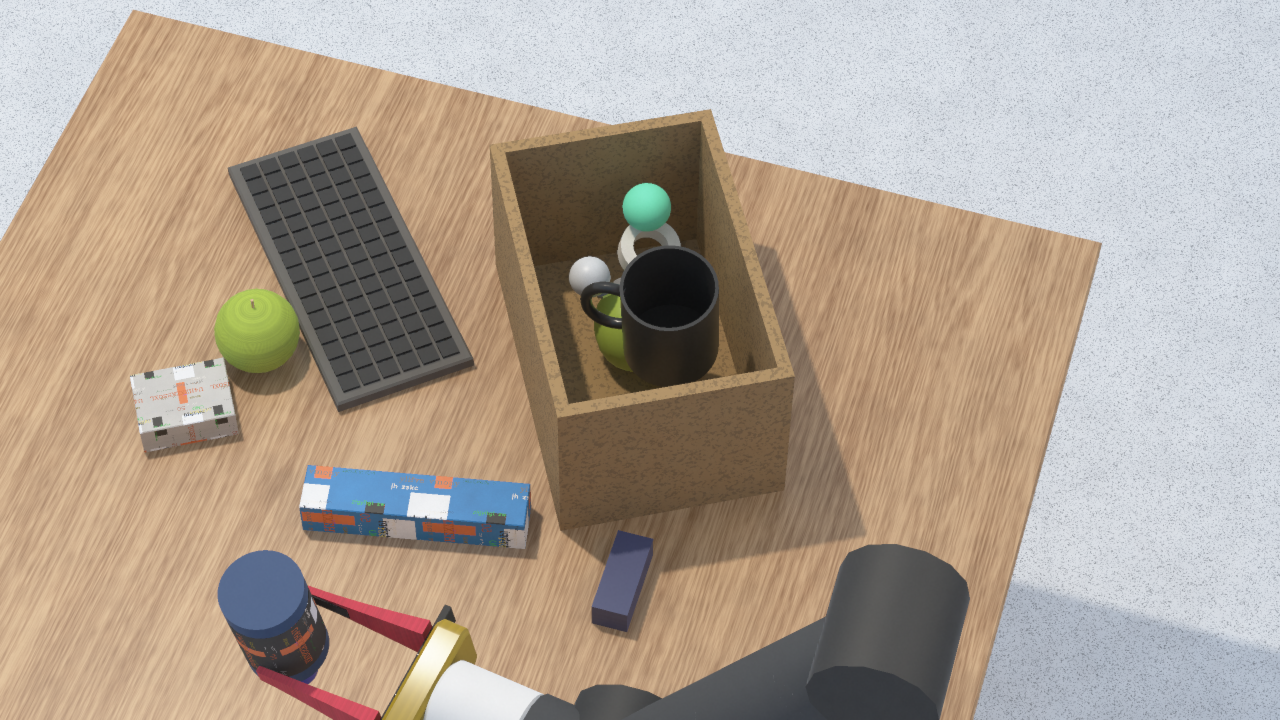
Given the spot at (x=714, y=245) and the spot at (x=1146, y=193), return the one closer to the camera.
The spot at (x=714, y=245)
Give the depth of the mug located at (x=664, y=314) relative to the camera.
2.46 metres
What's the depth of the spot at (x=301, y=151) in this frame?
2.65 metres
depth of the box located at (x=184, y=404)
2.46 metres
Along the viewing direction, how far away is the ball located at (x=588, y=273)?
2.45 metres
